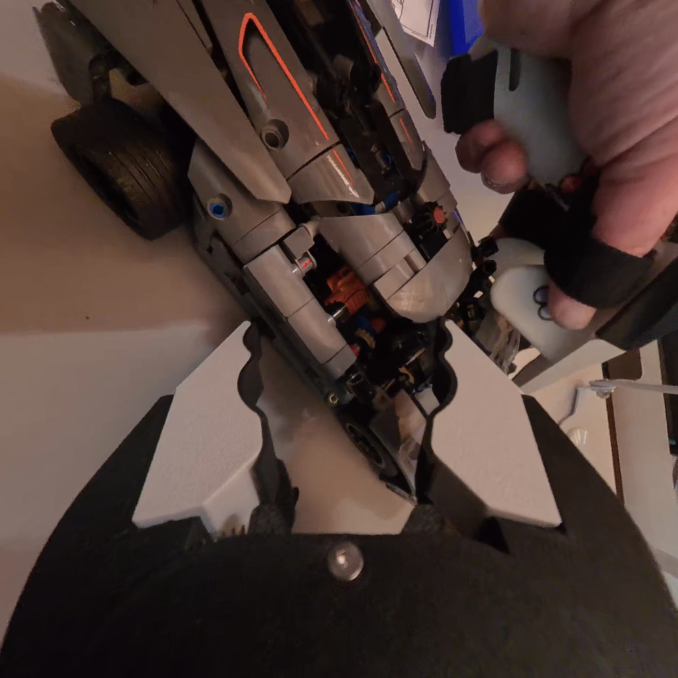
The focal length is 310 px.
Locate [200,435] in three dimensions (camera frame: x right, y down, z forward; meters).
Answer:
(-0.033, 0.024, 0.075)

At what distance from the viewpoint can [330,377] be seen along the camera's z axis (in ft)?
0.431

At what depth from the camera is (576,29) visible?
8.5cm

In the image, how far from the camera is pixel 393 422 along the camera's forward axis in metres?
0.138

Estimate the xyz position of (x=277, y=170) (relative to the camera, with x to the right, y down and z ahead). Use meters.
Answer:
(-0.020, -0.057, 0.106)

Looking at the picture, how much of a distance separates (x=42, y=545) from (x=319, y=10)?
0.717 feet

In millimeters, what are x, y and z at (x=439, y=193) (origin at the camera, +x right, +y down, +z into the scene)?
(44, -62, 133)

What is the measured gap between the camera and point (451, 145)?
24.5 cm

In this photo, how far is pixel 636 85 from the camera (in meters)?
0.079

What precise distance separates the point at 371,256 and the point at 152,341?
105 mm

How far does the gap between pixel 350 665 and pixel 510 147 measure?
15.7cm

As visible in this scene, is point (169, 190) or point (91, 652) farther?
point (169, 190)

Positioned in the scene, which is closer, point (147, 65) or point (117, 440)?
point (147, 65)

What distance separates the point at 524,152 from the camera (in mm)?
122

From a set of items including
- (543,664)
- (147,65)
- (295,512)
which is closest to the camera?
(543,664)

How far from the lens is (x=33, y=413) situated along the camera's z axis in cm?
12.2

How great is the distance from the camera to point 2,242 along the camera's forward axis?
0.122m

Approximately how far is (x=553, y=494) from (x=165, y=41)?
154 millimetres

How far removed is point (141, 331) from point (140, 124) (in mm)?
79

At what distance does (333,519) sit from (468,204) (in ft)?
0.829

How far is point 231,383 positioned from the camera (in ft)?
0.301

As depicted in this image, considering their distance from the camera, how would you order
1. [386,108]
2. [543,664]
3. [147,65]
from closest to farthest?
[543,664], [147,65], [386,108]

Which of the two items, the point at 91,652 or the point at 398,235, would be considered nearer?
the point at 91,652
